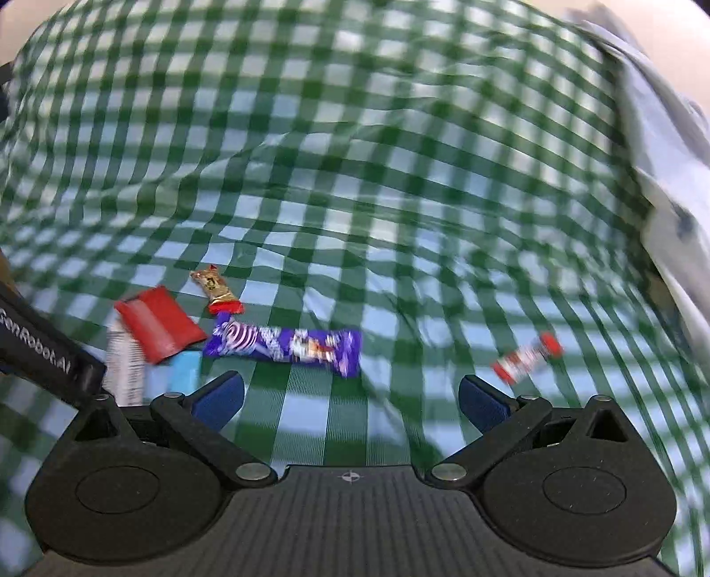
- the surface at column 565, row 393 observed depth: 253 mm
- the surface at column 78, row 335 distance from lens: 219 mm
- the surface at column 167, row 164 distance from viewpoint: 398 mm
- the surface at column 292, row 269 depth: 332 mm
- the surface at column 553, row 119 z-depth: 402 mm
- distance camera to the surface at column 546, row 338: 309 mm
